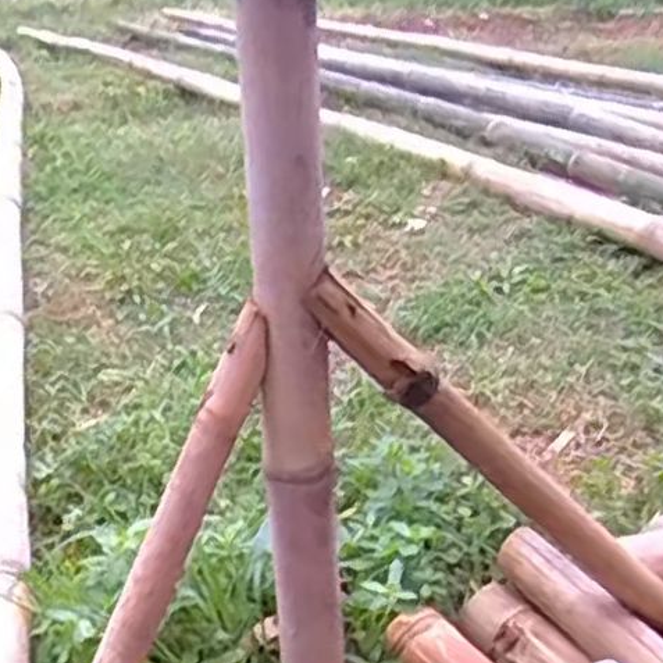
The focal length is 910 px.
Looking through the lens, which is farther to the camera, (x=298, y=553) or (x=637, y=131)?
(x=637, y=131)

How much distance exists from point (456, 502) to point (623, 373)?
44.1cm

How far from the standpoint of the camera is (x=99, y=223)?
2.12 metres

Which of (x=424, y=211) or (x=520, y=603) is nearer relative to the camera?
(x=520, y=603)

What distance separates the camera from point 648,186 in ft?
6.70

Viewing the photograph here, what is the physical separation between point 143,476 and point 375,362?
577mm

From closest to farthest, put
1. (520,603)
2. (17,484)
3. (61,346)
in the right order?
(520,603), (17,484), (61,346)

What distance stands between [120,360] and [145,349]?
0.05m

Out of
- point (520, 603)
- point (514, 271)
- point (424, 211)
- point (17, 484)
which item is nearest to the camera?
point (520, 603)

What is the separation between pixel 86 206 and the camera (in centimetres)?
223.6

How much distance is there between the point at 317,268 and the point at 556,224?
1.38m

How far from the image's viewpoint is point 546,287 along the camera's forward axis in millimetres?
1738

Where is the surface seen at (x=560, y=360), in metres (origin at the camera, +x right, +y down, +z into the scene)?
(0.375, 0.048, 1.471)

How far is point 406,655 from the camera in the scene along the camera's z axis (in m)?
0.87

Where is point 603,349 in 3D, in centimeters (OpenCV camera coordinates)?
(45.2, 3.0, 149.2)

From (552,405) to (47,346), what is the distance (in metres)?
0.82

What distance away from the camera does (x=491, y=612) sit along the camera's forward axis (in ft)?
3.09

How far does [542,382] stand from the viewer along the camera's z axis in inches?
55.53

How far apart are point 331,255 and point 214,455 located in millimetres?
1269

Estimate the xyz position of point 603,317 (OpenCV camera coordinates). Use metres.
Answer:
(0.487, -0.025, 1.604)

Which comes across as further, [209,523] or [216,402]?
[209,523]

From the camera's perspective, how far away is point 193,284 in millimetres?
1762

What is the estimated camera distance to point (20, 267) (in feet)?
6.10
